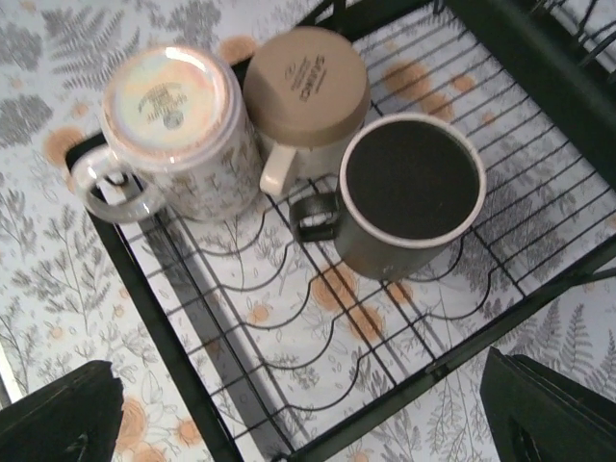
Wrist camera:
1. Which direction, left or right, would you tug the mug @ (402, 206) to get it farther from the middle of the image?
right
2. Which way should the camera pan to bring the mug to the centre of the view, right or left?
right
